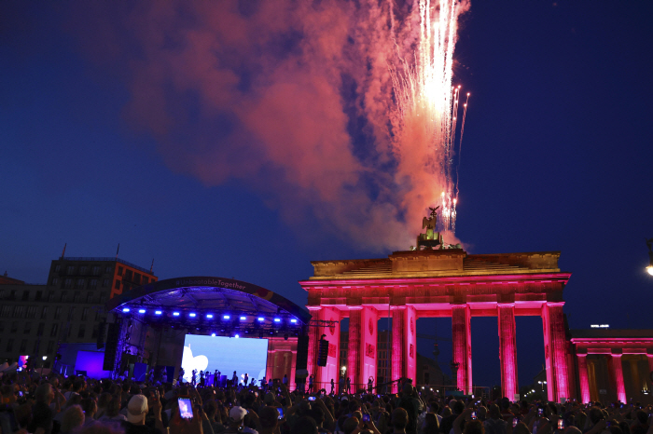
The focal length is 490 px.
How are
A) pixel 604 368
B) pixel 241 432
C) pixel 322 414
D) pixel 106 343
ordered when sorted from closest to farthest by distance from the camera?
1. pixel 241 432
2. pixel 322 414
3. pixel 106 343
4. pixel 604 368

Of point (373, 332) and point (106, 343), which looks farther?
point (373, 332)

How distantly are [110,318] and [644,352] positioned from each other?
145 ft

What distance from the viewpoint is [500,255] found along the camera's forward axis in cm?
4488

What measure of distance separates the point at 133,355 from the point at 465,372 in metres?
27.1

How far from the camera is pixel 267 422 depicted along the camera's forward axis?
541 centimetres

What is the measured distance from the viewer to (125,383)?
46.8 ft

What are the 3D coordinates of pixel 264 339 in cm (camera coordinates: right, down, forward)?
(-476, 942, 3753)

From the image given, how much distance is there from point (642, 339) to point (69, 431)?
160 ft

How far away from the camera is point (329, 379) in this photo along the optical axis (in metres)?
44.9

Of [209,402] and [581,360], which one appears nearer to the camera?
[209,402]

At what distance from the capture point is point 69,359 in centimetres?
4191

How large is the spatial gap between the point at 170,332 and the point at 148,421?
3976 cm

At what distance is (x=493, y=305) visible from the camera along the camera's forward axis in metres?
44.5

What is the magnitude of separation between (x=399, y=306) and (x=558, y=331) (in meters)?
13.5

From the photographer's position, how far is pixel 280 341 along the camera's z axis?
51.5 metres

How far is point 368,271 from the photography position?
4769 cm

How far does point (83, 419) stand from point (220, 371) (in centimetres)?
3270

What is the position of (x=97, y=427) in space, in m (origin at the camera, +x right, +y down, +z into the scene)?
(-1.94, 1.79, 4.14)

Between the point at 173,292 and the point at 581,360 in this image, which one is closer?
the point at 173,292

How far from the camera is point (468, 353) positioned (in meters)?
43.1

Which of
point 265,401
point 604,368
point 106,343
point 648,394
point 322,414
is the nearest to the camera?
point 322,414

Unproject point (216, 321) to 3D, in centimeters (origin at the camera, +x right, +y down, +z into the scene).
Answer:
(-878, 841, 3916)
